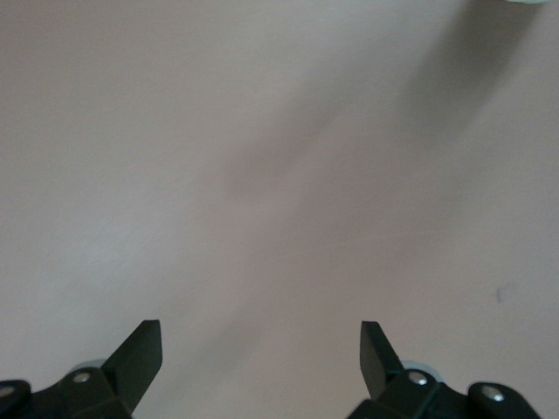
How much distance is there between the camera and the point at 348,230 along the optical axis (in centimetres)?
35.4

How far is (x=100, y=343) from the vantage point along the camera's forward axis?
13.63 inches

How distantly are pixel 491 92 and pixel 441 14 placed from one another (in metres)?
0.09

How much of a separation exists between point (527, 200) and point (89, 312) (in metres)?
0.48

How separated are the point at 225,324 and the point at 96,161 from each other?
20.6 cm

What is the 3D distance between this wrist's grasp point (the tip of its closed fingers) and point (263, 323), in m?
0.21

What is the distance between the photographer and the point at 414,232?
0.36 m

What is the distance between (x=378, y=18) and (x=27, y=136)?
33.4cm

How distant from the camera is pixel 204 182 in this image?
324 millimetres

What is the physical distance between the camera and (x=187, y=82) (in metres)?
0.30

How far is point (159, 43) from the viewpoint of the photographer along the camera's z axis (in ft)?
0.96

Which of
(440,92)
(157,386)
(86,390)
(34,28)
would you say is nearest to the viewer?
(86,390)

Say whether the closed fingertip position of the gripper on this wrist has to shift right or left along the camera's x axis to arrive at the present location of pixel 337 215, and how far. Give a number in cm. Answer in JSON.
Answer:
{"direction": "right", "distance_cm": 6.7}

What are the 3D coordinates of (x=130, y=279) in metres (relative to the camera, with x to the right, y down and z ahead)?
(-0.151, 0.066, 0.336)

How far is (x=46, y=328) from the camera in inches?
13.21

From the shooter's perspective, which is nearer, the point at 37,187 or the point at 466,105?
the point at 37,187

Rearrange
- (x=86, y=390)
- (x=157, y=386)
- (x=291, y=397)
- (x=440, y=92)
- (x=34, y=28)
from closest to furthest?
(x=86, y=390) < (x=34, y=28) < (x=440, y=92) < (x=157, y=386) < (x=291, y=397)

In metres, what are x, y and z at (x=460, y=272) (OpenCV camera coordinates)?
(0.203, 0.068, 0.382)

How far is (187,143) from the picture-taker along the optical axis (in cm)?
31.5

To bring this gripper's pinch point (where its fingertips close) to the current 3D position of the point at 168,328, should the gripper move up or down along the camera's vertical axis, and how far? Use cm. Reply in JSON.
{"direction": "down", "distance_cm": 5.8}

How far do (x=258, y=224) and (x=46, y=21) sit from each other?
0.25m

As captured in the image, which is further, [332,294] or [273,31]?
[332,294]

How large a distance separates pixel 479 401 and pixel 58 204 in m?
0.35

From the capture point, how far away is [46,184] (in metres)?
0.31

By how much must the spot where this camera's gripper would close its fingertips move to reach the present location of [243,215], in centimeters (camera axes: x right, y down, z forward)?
(-2.8, -6.0, 17.2)

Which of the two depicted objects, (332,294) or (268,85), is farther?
(332,294)

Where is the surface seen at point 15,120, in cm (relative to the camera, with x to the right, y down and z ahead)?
(-23.2, -8.1, 29.2)
